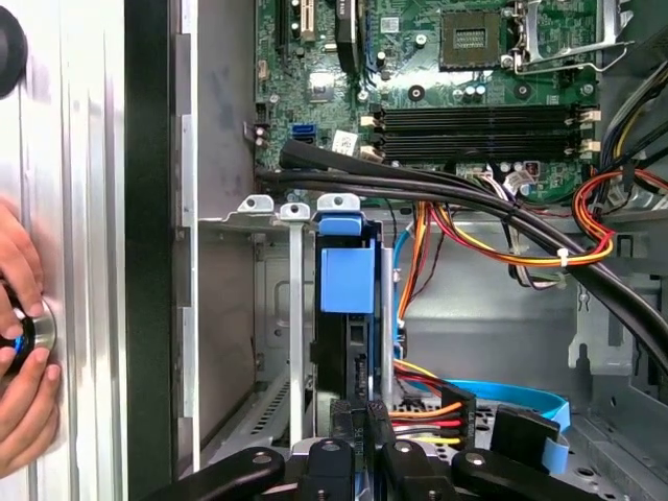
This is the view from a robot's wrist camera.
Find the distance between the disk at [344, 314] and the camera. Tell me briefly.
About 17.1 cm.

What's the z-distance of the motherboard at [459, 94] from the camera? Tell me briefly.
Around 29.6 cm.

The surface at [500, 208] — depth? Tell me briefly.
About 23.5 cm.

